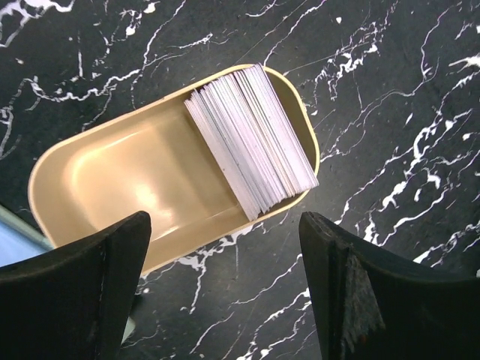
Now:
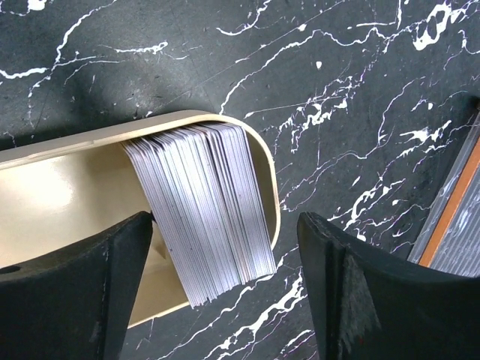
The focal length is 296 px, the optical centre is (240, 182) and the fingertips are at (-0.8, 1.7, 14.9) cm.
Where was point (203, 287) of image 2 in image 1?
[255, 199]
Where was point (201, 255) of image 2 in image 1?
[247, 170]
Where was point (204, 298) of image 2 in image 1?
[257, 209]
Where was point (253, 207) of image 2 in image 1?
[283, 126]
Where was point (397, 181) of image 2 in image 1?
[461, 114]
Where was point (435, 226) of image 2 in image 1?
out of view
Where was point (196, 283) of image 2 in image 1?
[249, 196]
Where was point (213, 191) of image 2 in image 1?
[247, 116]
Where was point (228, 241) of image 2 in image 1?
[268, 156]
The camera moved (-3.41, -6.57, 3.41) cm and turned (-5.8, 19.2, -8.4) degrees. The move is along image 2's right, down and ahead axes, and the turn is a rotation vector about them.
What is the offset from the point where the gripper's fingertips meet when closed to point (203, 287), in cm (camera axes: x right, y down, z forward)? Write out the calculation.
Match in image 1: (255, 199)
Lens distortion: small
With the camera's turn undone = (255, 199) rotated by (5.8, -19.2, 8.4) degrees = (153, 163)
Parallax in y = 163 - 287 = -124 px
Pixels from centre = 163 - 182 = -19 px
Depth = (focal length * move down - pixels from centre * move ahead) / parallax = (296 * (-6.57) - (-19) * 3.41) / (-124) = (-1944.72 - (-64.79)) / (-124) = -1879.93 / (-124) = 15.2 cm
Right of the camera = (x - centre x) * depth / focal length = (203 - 240) * 15.2 / 296 = -1.9 cm
Down from the camera = (y - centre y) * depth / focal length = (287 - 182) * 15.2 / 296 = 5.4 cm
Offset = (right, down, depth) - fingertips = (-1.9, 5.4, 15.2) - (-0.8, 1.7, 14.9) = (-1.1, 3.7, 0.3) cm
Would the fingertips close on that exact spot? no
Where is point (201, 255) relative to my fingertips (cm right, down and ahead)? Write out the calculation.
Match in image 1: (247, 170)
Lens distortion: small
With the camera's turn undone = (247, 170) rotated by (5.8, -19.2, 8.4) degrees = (149, 132)
Parallax in y = 132 - 255 = -123 px
Pixels from centre = 132 - 182 = -50 px
Depth = (focal length * move down - pixels from centre * move ahead) / parallax = (296 * (-6.57) - (-50) * 3.41) / (-123) = (-1944.72 - (-170.5)) / (-123) = -1774.22 / (-123) = 14.4 cm
Right of the camera = (x - centre x) * depth / focal length = (201 - 240) * 14.4 / 296 = -1.9 cm
Down from the camera = (y - centre y) * depth / focal length = (255 - 182) * 14.4 / 296 = 3.6 cm
Offset = (right, down, depth) - fingertips = (-1.9, 3.6, 14.4) - (-0.8, 1.7, 14.9) = (-1.1, 1.9, -0.5) cm
Would the fingertips close on that exact spot? yes
